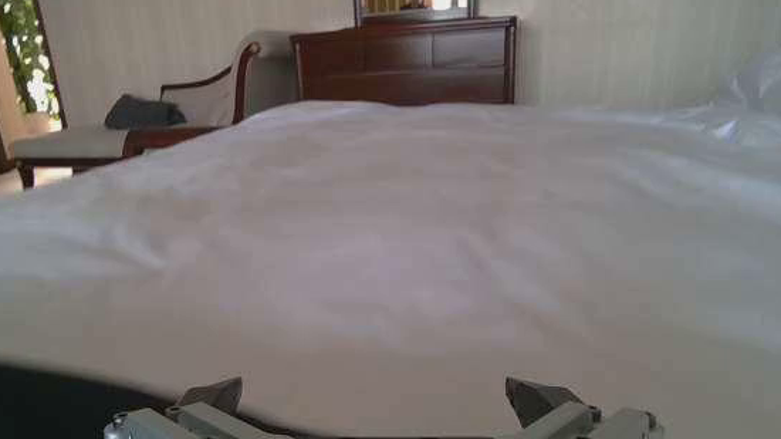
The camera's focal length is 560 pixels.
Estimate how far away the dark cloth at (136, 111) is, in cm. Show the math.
Physical size ~ 42.7 cm
Edge pixels: (110, 111), (179, 111)
Size in the image = 179 - 110 = 69 px
Depth = focal length * physical size / size in the image = 560 * 42.7 / 69 = 346.6 cm
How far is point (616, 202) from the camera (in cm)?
49.4
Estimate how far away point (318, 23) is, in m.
3.338
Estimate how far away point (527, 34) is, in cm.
301.7
